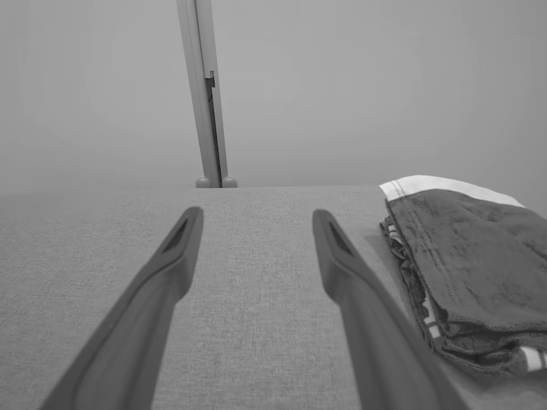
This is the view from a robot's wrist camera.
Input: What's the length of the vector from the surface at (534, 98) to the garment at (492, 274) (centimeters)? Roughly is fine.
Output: 65 cm.
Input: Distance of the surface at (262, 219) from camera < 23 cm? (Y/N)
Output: N.
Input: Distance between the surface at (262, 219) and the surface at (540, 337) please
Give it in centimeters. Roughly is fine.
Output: 26 cm.
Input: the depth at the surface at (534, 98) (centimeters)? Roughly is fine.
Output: 60 cm.
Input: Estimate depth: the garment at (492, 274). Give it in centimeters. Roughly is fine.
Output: 20 cm.
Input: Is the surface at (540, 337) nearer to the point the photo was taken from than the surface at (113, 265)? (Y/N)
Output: Y.
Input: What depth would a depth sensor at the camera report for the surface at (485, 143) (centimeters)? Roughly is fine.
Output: 66 cm.
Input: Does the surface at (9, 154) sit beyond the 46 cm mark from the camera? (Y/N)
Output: Y.
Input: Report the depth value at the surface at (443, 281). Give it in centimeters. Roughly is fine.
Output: 20 cm.
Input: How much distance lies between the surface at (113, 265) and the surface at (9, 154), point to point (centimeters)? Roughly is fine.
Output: 72 cm.
